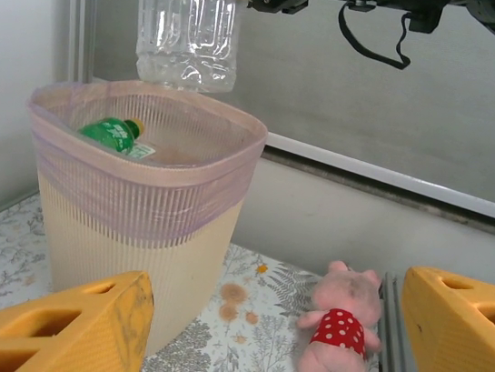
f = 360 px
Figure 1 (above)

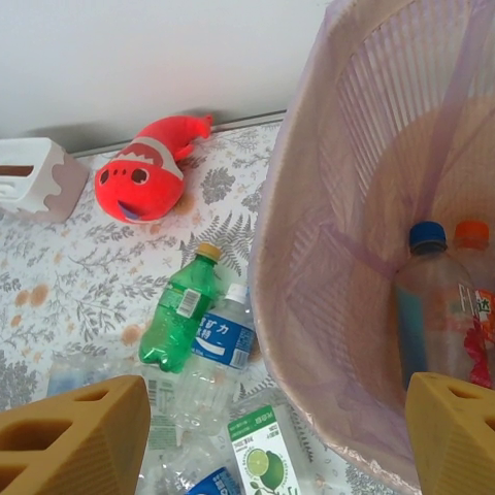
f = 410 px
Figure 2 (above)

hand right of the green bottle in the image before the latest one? yes
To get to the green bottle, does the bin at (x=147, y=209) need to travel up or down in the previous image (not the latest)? up
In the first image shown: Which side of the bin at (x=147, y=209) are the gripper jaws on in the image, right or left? right
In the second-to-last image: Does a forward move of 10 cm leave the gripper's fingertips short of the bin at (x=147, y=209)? yes
